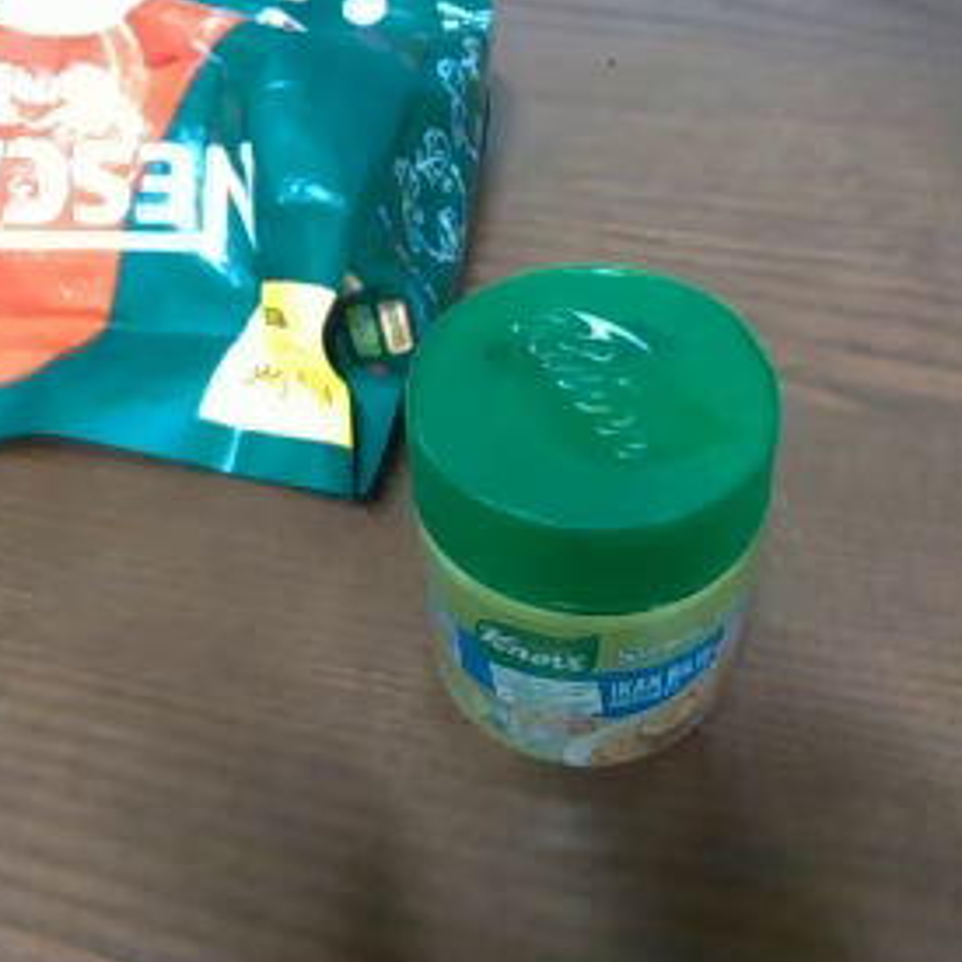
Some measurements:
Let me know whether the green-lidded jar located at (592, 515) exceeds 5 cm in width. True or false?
true
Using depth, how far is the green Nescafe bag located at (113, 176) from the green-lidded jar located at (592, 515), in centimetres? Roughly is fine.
Around 17 cm.
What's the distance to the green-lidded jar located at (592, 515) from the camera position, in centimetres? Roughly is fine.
About 18 cm from the camera.
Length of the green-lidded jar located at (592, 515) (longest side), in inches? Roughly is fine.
It's 4 in long.
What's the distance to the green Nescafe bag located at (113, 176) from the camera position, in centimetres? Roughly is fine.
29 cm, roughly.
